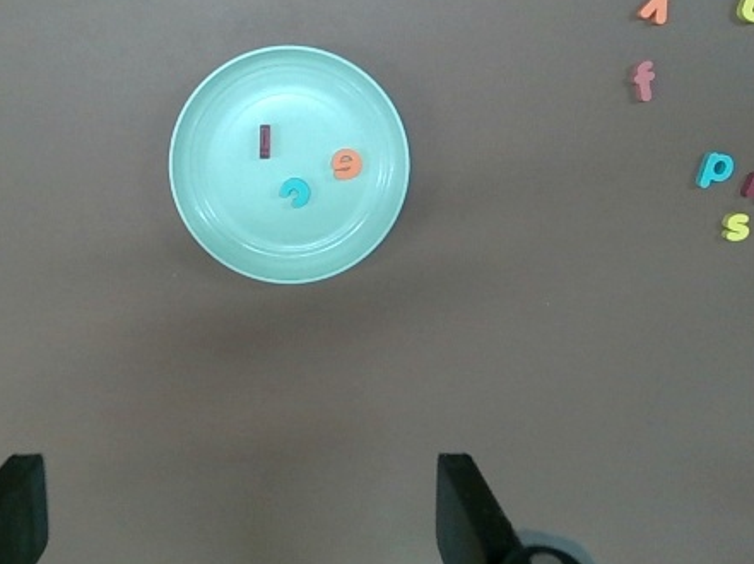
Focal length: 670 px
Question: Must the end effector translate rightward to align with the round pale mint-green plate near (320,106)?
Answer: Yep.

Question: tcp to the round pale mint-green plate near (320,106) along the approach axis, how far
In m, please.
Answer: About 0.402 meters.

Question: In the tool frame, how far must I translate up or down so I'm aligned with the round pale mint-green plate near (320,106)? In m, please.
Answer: Up by 0.120 meters.

